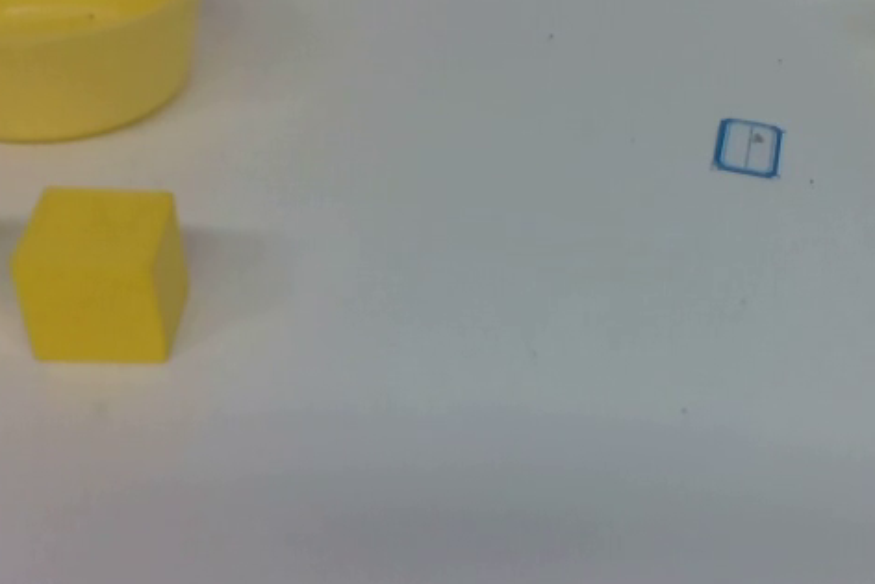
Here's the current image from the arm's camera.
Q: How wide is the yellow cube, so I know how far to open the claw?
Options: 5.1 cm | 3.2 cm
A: 5.1 cm
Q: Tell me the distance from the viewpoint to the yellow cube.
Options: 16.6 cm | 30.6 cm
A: 30.6 cm
